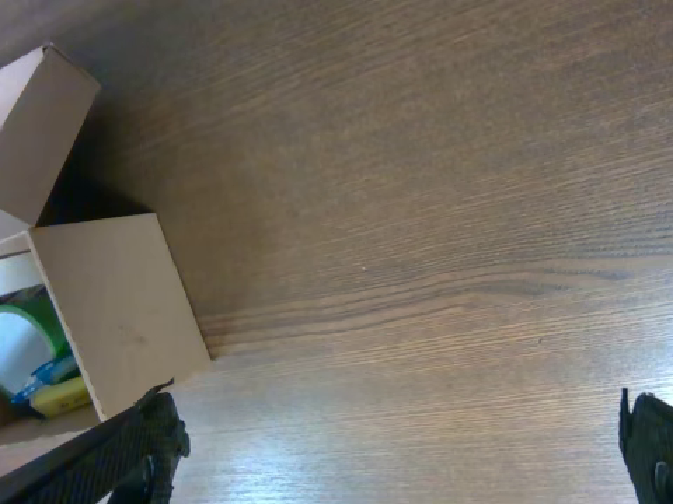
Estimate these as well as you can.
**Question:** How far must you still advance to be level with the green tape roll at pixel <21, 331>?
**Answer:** Approximately 23.2 cm

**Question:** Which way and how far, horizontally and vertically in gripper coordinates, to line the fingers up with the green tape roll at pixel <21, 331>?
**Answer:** Left: 31.3 cm, then down: 14.1 cm

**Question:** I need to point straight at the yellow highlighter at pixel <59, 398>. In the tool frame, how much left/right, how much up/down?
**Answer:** Left: 27.5 cm, then down: 18.4 cm

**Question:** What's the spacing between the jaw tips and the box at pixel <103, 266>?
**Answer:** Approximately 30.3 cm

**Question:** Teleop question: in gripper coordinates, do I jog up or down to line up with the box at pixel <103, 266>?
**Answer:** Down

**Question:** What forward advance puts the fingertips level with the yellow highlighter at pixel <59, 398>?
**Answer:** Approximately 20.2 cm

